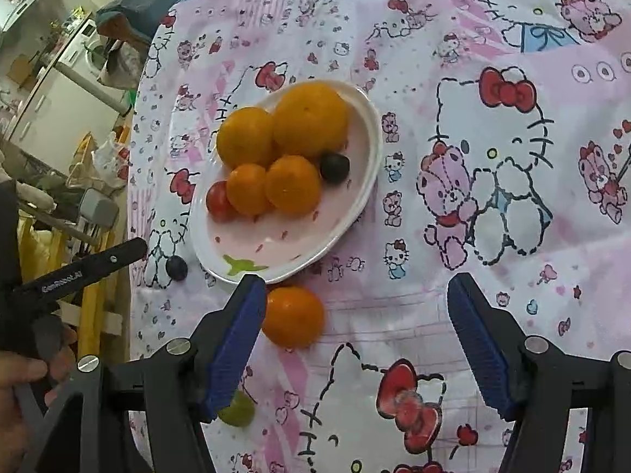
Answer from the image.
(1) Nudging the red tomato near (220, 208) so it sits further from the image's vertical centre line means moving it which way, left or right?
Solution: Left
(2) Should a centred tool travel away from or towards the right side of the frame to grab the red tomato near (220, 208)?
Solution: Away from
